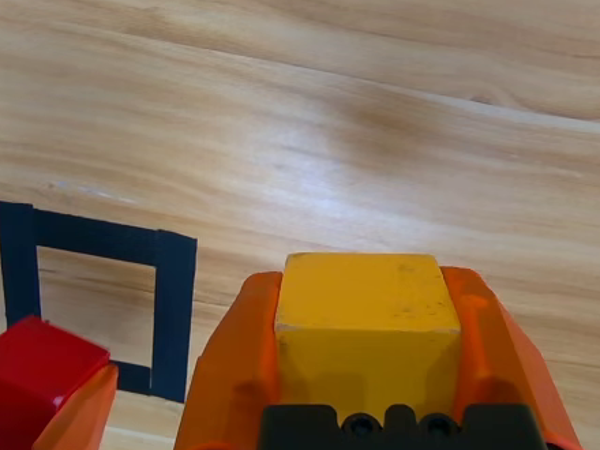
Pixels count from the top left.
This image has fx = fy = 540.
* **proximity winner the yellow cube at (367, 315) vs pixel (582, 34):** The yellow cube at (367, 315)
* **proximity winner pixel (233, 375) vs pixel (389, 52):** Pixel (233, 375)
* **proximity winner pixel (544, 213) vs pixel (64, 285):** Pixel (544, 213)
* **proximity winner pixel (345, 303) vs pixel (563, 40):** Pixel (345, 303)
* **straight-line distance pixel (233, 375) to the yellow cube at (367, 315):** 3.2 centimetres
